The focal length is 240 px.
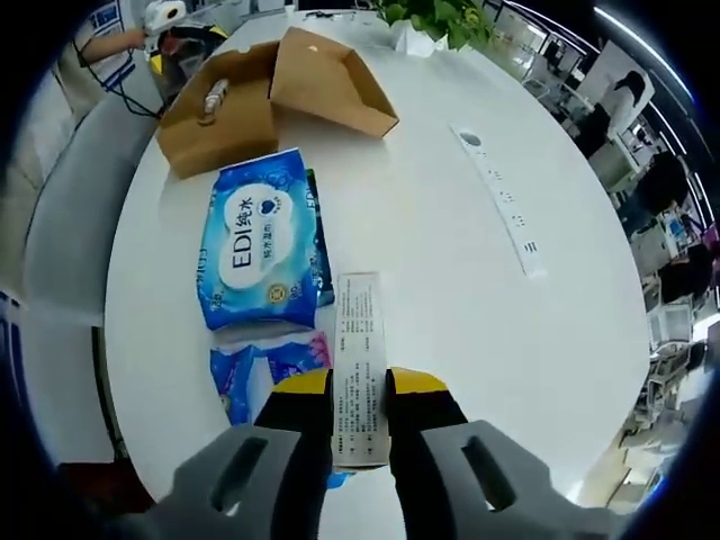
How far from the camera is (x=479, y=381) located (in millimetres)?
202

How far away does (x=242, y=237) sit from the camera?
192 millimetres

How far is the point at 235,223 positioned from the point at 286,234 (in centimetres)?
5.5

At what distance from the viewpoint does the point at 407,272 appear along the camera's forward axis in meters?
0.236

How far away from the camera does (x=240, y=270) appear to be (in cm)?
18.0

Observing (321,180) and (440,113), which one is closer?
(321,180)

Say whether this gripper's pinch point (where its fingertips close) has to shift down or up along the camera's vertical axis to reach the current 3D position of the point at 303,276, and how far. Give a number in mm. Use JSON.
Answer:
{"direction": "up", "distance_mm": 47}

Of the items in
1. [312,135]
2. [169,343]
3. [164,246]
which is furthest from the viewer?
[312,135]

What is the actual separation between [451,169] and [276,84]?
0.854 ft

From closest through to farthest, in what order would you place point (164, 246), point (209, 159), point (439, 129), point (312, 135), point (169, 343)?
point (169, 343) → point (164, 246) → point (209, 159) → point (312, 135) → point (439, 129)

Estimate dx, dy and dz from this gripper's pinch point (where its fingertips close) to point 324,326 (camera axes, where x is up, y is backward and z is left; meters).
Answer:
(0.000, -0.080, 0.043)

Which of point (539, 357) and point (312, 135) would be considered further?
point (312, 135)

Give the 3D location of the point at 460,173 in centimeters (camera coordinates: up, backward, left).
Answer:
(13.2, -30.0, -14.4)

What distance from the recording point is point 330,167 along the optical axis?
275 millimetres

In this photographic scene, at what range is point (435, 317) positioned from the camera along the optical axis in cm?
22.2

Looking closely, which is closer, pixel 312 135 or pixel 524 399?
pixel 524 399

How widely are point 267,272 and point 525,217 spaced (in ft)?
1.156

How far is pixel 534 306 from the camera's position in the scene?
0.239 meters

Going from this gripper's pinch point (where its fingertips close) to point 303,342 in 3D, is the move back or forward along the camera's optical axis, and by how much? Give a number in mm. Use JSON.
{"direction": "forward", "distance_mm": 33}

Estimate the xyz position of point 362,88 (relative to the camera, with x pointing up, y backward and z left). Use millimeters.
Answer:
(299, -317, -4)

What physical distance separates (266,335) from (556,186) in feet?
1.828

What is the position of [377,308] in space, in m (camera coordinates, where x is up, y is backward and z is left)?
(-0.025, -0.135, -0.010)

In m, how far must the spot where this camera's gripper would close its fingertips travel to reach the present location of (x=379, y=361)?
0.016

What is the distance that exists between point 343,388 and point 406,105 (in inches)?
17.37

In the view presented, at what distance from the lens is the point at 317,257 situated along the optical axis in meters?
0.207

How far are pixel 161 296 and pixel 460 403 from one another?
33.8 cm

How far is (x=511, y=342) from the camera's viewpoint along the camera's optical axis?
0.721 ft
